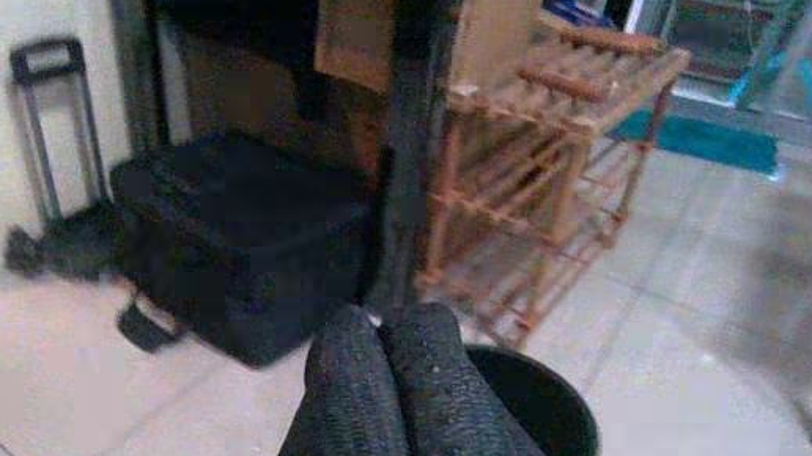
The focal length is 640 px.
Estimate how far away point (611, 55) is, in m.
1.188
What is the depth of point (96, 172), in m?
1.312
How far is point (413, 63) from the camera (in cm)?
94.2
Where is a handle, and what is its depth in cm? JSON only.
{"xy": [44, 60], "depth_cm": 115.3}
